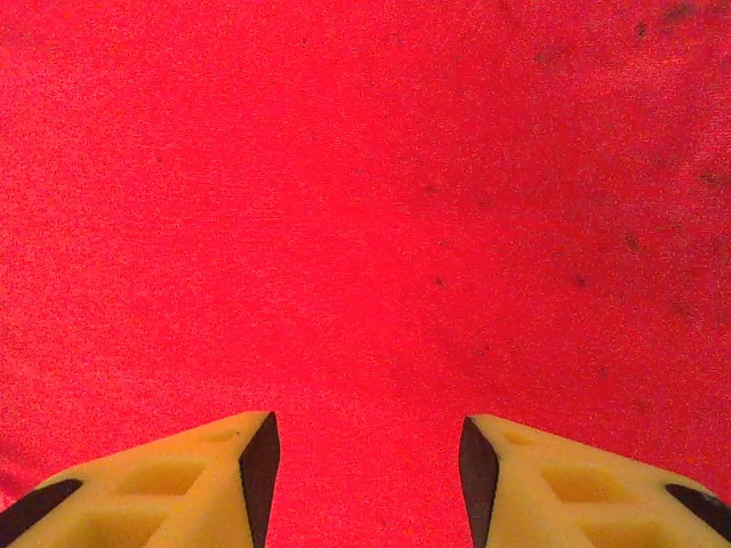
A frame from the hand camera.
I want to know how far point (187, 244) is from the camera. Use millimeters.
It's roughly 174 millimeters from the lens.

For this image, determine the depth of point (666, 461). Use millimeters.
That's 119 millimeters.

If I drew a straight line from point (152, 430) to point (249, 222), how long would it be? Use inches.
Around 5 inches.

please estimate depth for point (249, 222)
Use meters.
Roughly 0.16 meters.

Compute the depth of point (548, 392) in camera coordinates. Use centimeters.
About 13 centimeters.

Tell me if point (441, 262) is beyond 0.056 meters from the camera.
Yes

